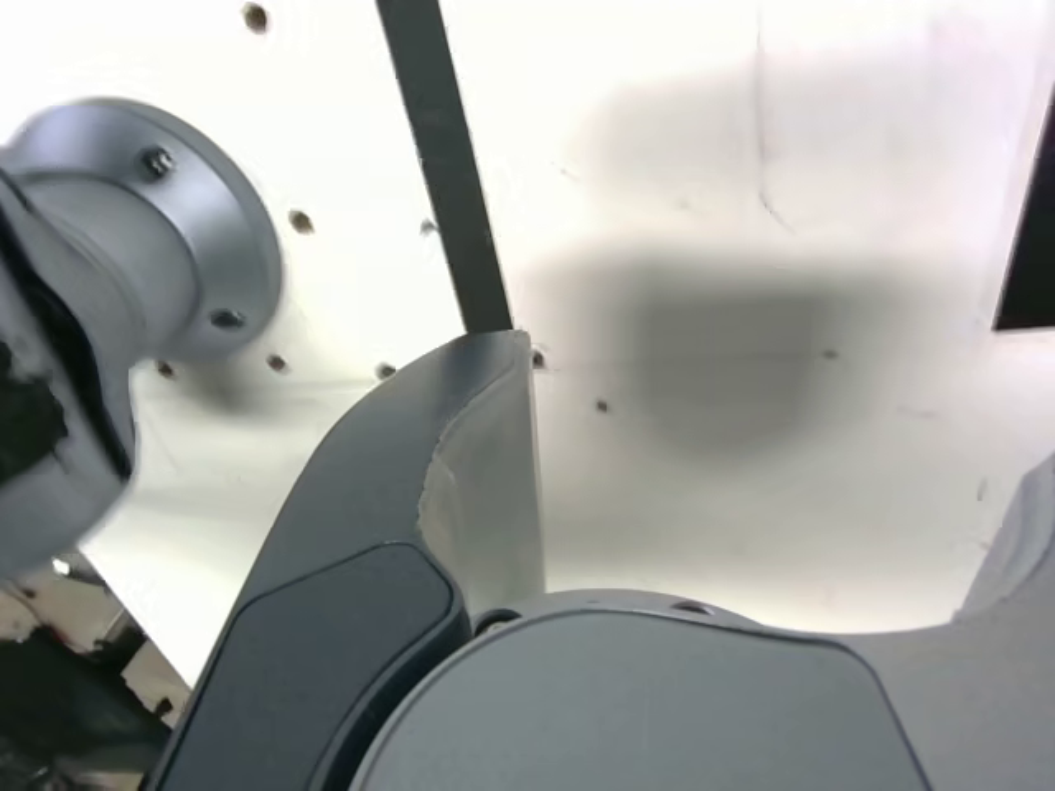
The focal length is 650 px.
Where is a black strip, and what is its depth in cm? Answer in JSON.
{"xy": [444, 167], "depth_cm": 22.1}
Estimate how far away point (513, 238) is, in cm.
23.2
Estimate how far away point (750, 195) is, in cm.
21.0
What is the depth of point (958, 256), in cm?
21.0
